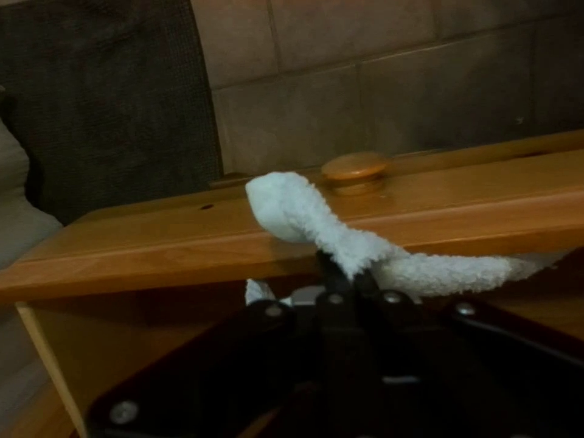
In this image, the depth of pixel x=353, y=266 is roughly 15.4 cm.
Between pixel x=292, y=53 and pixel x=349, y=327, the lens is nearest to pixel x=349, y=327.
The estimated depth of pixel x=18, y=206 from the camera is 102.2 cm.
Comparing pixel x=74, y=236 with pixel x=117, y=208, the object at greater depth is pixel x=117, y=208.
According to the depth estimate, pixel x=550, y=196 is 22.3 cm from the camera.
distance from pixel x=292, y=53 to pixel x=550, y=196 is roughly 74.6 cm
